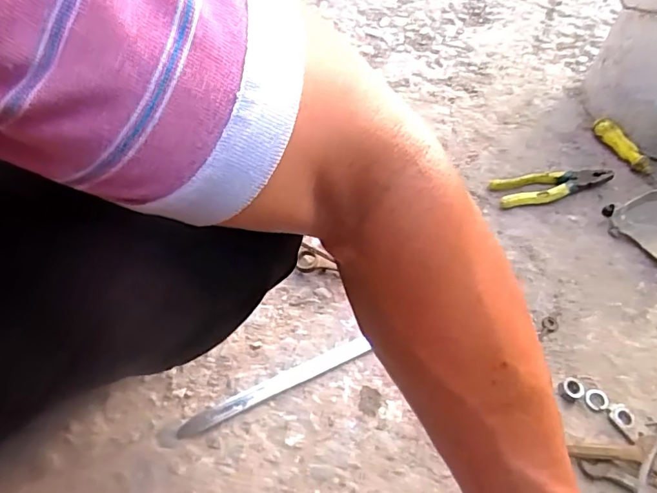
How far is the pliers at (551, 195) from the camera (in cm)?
77.1
